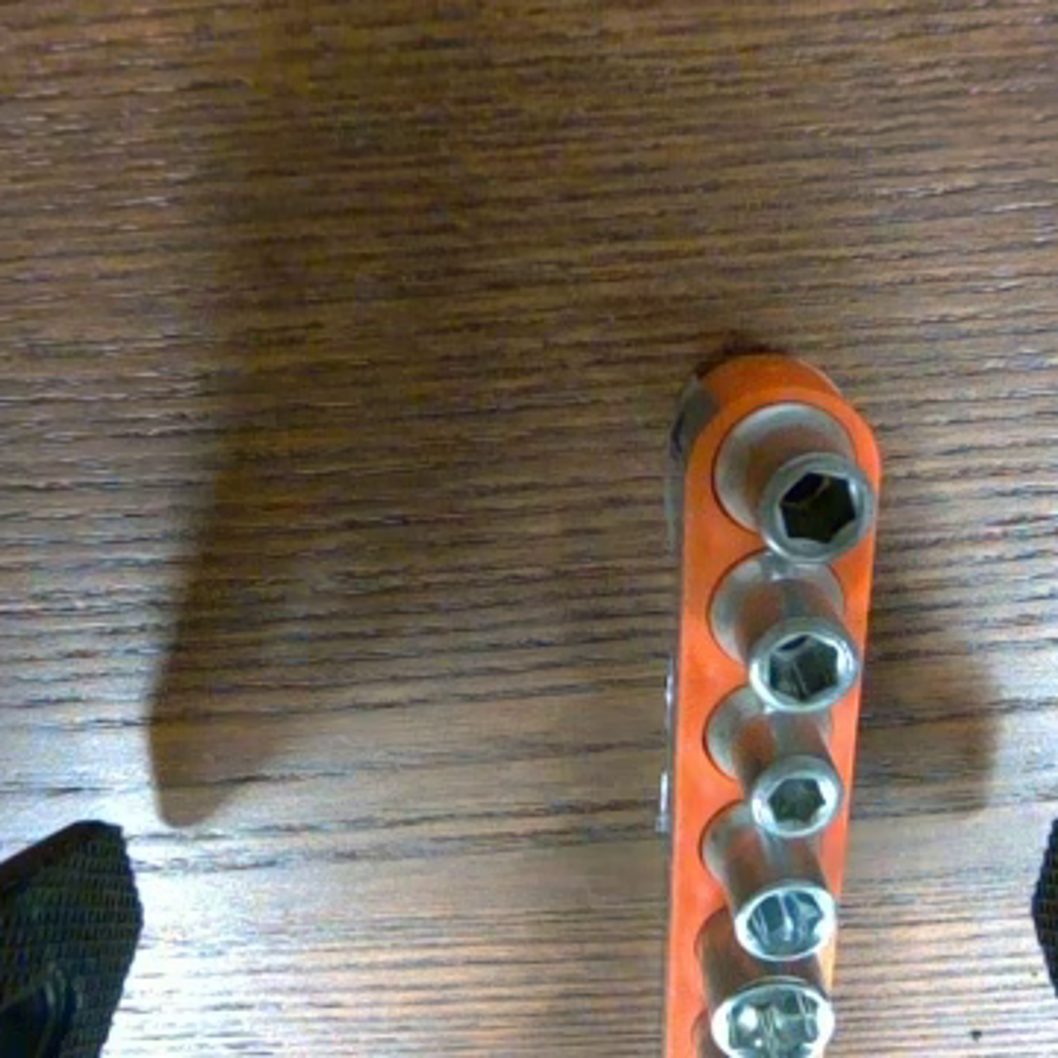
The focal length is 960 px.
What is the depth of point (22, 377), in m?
0.085
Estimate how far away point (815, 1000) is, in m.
0.087
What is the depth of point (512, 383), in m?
0.086
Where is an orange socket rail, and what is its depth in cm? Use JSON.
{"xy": [771, 439], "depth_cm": 7.3}
